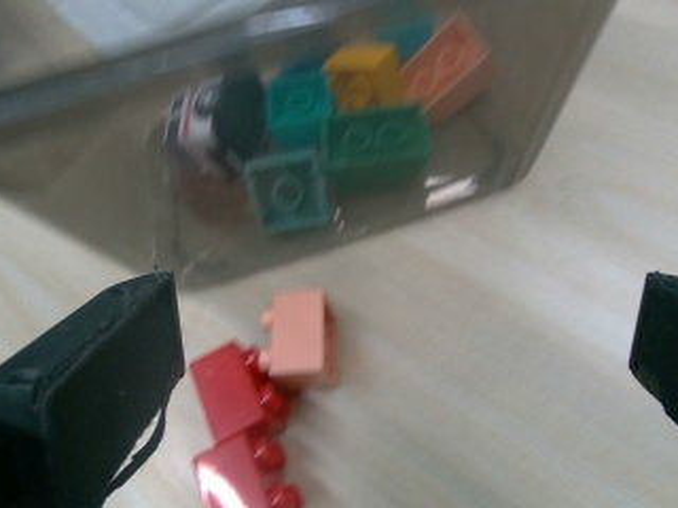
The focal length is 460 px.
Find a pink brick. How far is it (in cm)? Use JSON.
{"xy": [297, 335], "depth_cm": 16.9}
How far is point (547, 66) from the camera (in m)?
0.15
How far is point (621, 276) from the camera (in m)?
0.20
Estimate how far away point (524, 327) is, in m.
0.19
